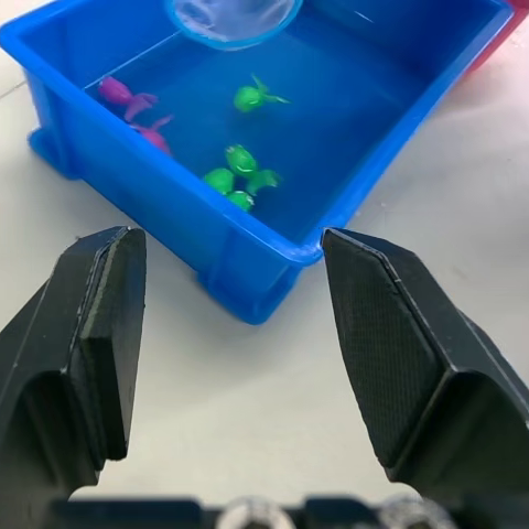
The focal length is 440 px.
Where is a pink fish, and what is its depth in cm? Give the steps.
Location: (111, 88)
Endpoints: (98, 90), (143, 109)
Apparent size = √((143 − 98)² + (109 − 90)²) = 49 px
Physical size ≈ 3.0 cm
Distance = focal length × physical size ÷ apparent size = 440 × 3.0 ÷ 49 = 26.9 cm
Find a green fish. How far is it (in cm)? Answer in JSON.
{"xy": [241, 160], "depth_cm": 25.4}
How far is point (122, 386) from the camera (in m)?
0.065
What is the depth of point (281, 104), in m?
0.295
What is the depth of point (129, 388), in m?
0.070
